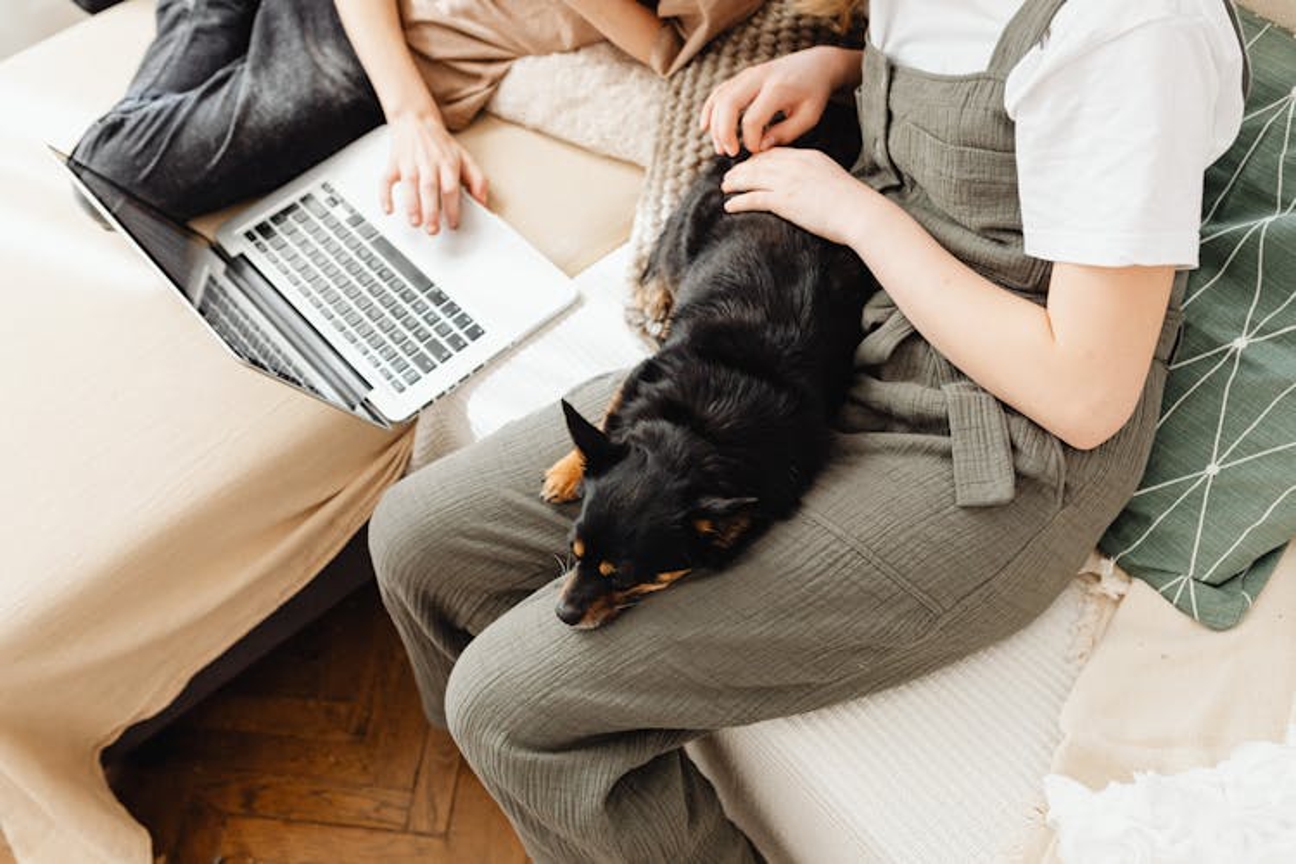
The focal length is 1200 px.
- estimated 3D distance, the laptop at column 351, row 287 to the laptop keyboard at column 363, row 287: 0.9 cm
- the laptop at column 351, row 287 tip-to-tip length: 38.2 cm
